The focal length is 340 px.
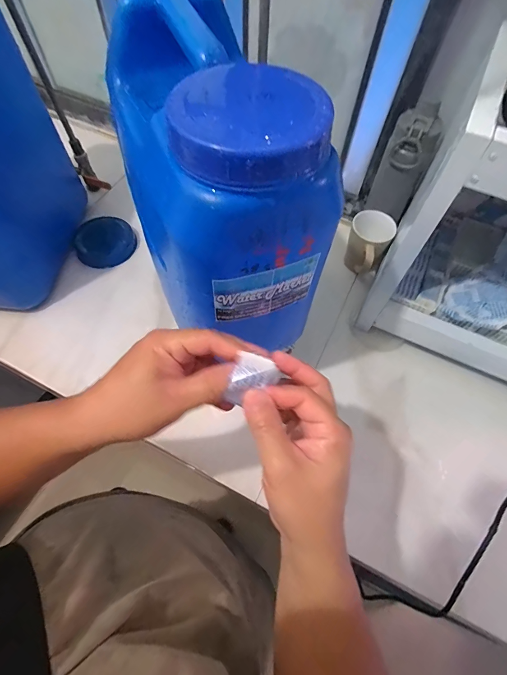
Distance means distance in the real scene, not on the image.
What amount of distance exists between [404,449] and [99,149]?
976mm

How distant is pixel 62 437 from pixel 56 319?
44.5 cm

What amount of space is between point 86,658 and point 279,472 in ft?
0.57

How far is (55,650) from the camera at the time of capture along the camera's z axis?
0.23 m

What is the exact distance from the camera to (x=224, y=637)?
321mm

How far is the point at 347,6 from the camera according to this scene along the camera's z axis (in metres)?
0.48

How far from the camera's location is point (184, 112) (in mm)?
237

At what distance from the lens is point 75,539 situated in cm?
32.1

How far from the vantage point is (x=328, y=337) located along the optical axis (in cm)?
61.6

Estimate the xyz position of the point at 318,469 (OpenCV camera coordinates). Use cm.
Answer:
(4.7, 9.6, 24.6)

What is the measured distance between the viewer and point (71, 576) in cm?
28.3

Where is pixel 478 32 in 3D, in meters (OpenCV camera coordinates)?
(0.320, -0.434, 0.483)

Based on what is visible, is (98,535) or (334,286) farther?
(334,286)

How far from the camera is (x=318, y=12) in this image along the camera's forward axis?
50.8cm

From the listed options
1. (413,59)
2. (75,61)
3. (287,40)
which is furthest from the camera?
(75,61)

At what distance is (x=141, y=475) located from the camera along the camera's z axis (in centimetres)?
123.6

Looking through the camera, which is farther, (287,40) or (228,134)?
(287,40)

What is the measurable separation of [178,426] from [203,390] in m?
0.30

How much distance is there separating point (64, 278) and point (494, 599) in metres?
0.89

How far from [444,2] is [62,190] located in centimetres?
69.9

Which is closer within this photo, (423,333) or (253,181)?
(253,181)

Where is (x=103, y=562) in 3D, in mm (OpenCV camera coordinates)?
(-134, 200, 303)

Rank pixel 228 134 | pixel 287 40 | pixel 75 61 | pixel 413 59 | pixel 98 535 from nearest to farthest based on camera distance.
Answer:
pixel 228 134, pixel 98 535, pixel 413 59, pixel 287 40, pixel 75 61
